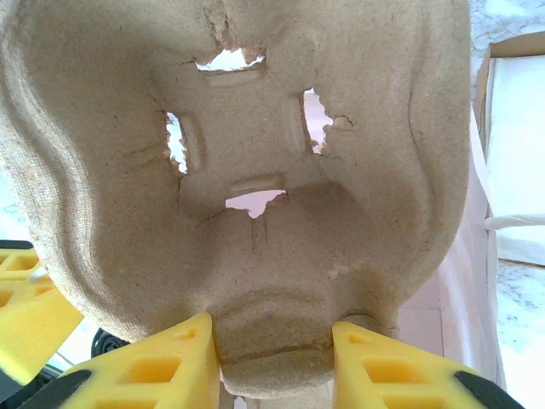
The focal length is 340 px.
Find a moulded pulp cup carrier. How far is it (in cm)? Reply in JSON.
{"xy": [255, 153], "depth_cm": 10.5}
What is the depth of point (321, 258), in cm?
9.5
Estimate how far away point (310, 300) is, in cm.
8.9
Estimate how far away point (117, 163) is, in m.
0.085
